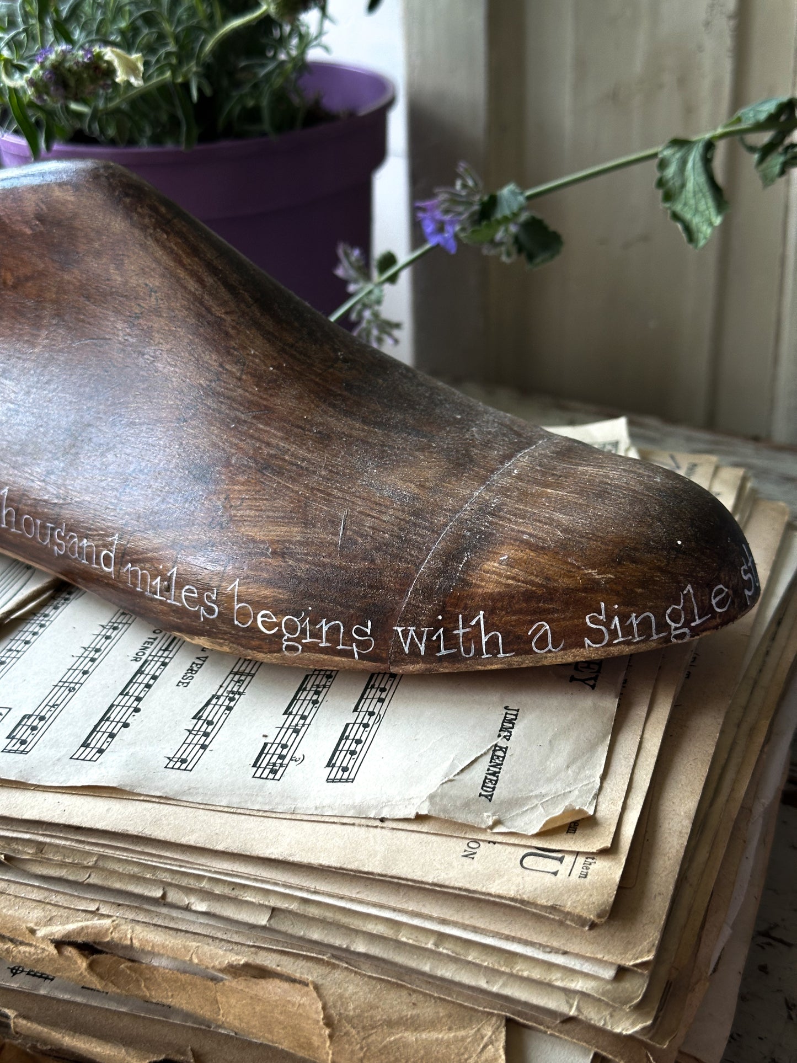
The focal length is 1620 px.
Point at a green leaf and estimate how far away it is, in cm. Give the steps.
Position in the image: (691, 188)
Edge pixels: (680, 140), (702, 245)
Size in pixels = sqrt((702 - 680)^2 + (245 - 140)^2) = 107 px
Real size ≈ 3.8 cm
Distance = focal length * real size / size in pixels = 1620 * 3.8 / 107 = 57.5 cm
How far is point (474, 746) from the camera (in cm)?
47.5
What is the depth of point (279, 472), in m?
0.491
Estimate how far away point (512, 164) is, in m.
0.771
